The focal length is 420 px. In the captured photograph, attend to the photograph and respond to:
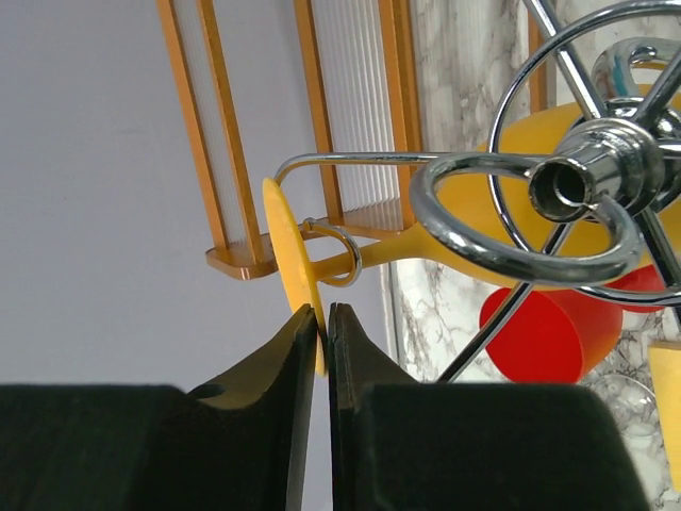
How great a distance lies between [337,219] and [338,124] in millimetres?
105

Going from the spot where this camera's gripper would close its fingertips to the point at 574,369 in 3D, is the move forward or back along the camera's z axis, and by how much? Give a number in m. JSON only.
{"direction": "forward", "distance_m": 0.128}

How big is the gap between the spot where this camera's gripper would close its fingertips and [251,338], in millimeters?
470

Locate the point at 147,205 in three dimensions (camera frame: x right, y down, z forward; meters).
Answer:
(-0.229, -0.064, 0.482)

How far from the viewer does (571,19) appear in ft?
1.187

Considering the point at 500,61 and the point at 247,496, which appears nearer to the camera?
the point at 247,496

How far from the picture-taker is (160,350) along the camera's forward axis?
1.708ft

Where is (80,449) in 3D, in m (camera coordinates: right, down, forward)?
(-0.019, 0.014, 0.030)

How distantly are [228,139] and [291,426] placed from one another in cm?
26.4

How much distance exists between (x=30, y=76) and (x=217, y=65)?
0.804 ft

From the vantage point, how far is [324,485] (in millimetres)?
729

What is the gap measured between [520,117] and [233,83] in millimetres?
333

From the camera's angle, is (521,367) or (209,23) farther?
(521,367)

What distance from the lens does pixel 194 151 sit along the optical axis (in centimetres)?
38.5

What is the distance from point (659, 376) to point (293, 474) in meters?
0.416

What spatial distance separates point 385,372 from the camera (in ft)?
0.279

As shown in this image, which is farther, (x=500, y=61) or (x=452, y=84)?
(x=452, y=84)

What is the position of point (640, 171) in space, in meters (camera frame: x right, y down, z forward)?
(0.052, -0.016, 0.072)

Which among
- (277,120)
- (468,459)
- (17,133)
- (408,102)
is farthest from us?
(277,120)

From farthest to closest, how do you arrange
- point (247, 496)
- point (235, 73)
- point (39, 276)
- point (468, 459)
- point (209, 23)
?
1. point (235, 73)
2. point (39, 276)
3. point (209, 23)
4. point (247, 496)
5. point (468, 459)

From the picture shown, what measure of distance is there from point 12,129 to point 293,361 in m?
0.461

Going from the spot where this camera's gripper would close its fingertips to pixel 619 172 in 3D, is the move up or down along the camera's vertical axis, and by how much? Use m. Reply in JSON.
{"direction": "up", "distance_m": 0.034}

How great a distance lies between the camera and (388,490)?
0.029 metres

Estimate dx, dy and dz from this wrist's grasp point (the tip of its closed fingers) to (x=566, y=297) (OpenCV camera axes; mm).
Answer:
(155, 6, 127)

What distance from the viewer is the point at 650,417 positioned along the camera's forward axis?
15.92 inches

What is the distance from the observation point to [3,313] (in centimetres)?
42.2

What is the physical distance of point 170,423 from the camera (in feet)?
0.118
